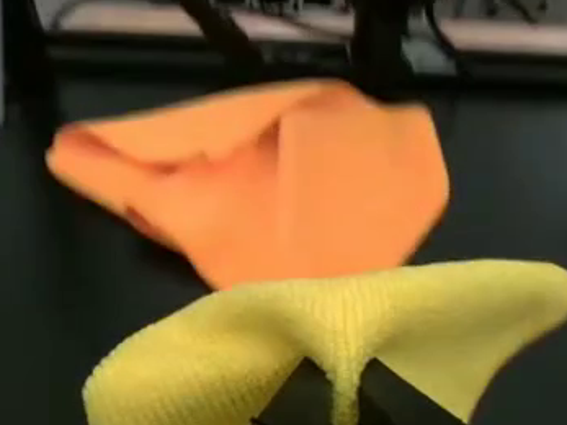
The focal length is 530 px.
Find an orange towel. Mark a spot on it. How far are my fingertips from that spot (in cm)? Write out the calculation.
Where the fingertips would meet: at (338, 377), depth: about 10.9 cm
Orange towel: at (278, 177), depth: about 40.4 cm
Forward = object depth - fingertip depth = 40.4 - 10.9 = 29.5 cm
Right of the fingertips: about -1.7 cm
Down from the fingertips: about -10.3 cm
Straight-line distance = sqrt(forward^2 + right^2 + down^2) = sqrt(29.5^2 + (-1.7)^2 + (-10.3)^2) = 31.3 cm
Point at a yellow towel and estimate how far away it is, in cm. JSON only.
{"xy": [441, 317], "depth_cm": 11.7}
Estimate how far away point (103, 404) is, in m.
0.11
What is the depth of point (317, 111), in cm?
47.3
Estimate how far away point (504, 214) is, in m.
0.42
